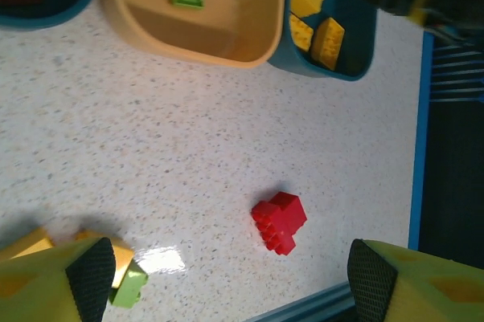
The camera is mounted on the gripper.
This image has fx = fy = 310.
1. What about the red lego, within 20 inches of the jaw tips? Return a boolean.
true
